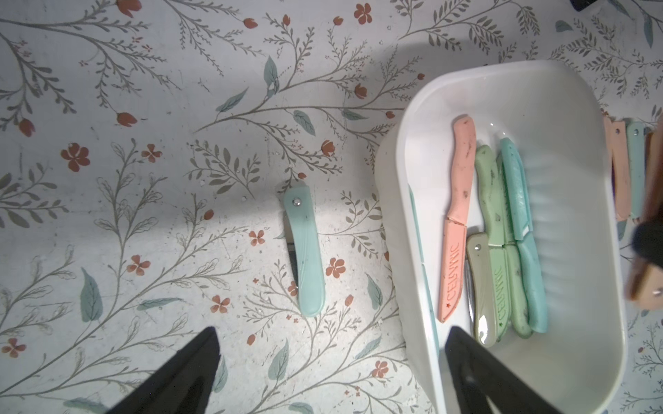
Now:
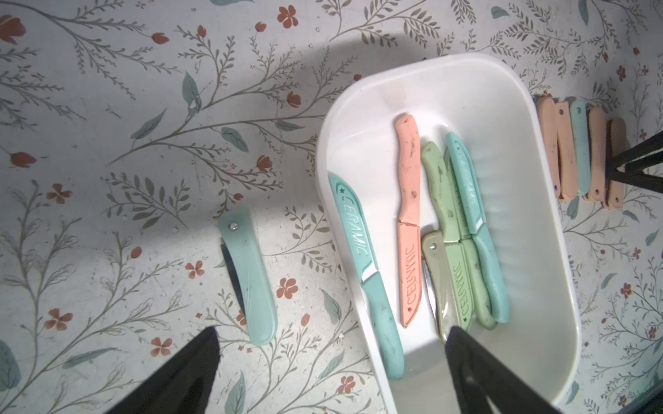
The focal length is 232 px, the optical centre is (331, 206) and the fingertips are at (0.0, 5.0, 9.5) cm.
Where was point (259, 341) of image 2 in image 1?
[308, 312]
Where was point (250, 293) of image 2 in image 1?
[304, 266]
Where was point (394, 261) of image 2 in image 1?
[438, 257]
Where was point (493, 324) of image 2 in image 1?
[529, 332]
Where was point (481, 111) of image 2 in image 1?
[542, 120]
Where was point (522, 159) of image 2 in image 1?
[582, 171]
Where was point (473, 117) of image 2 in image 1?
[531, 125]
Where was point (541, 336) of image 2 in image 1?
[582, 349]
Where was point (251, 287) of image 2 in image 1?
[306, 261]
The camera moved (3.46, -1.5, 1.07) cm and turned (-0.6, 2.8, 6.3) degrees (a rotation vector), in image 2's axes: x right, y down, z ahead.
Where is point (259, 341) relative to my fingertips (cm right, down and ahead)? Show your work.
In image 1: (308, 312)
Lens distortion: small
Corrected for the turn = (308, 312) rotated by (0.6, -2.8, -6.3) degrees = (308, 312)
Shift in x = 308 - 259 = 49 px
Pixels from centre = 308 - 331 = -23 px
Depth = (focal length * move right - pixels from centre * move ahead) / shift = (232 * 3.46 - (-23) * 1.07) / 49 = (802.72 - (-24.61)) / 49 = 827.33 / 49 = 16.9 cm
Right of the camera ≈ -5.3 cm
Down from the camera ≈ 9.2 cm
From the fingertips = (right, down, depth) - fingertips = (-5.3, 9.2, 16.9) - (0.0, 5.0, 9.5) = (-5.3, 4.2, 7.4) cm
If I closed now, would that point be between the fingertips? no
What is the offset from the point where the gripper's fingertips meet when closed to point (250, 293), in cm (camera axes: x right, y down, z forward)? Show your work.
In image 1: (304, 266)
Lens distortion: small
Corrected for the turn = (304, 266) rotated by (0.6, -2.8, -6.3) degrees = (299, 267)
Shift in x = 299 - 250 = 49 px
Pixels from centre = 299 - 331 = -32 px
Depth = (focal length * move right - pixels from centre * move ahead) / shift = (232 * 3.46 - (-32) * 1.07) / 49 = (802.72 - (-34.24)) / 49 = 836.96 / 49 = 17.1 cm
Right of the camera ≈ -6.0 cm
Down from the camera ≈ 6.0 cm
From the fingertips = (right, down, depth) - fingertips = (-6.0, 6.0, 17.1) - (0.0, 5.0, 9.5) = (-6.0, 1.0, 7.6) cm
If I closed now, would that point be between the fingertips? no
